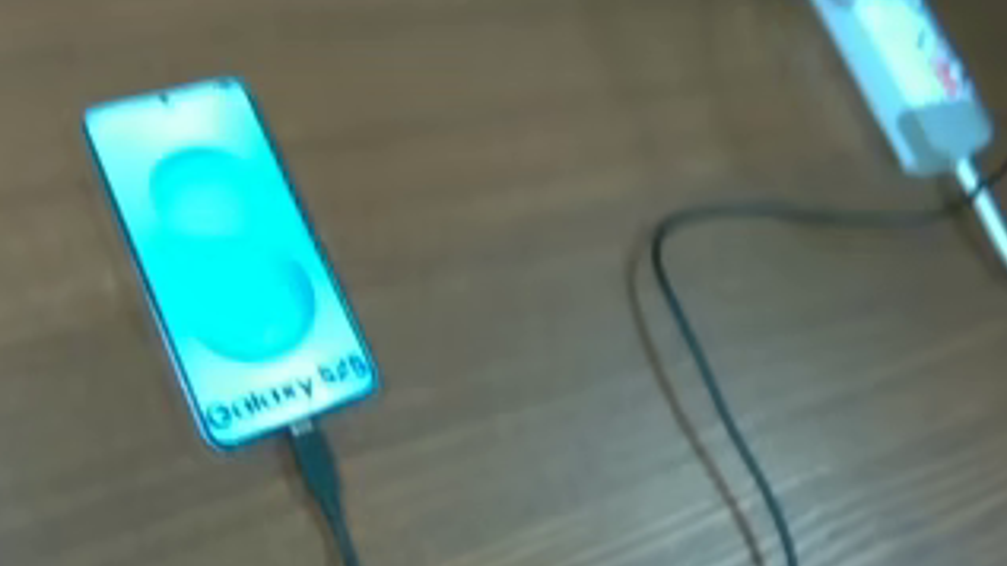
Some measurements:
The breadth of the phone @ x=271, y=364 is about 67 mm.
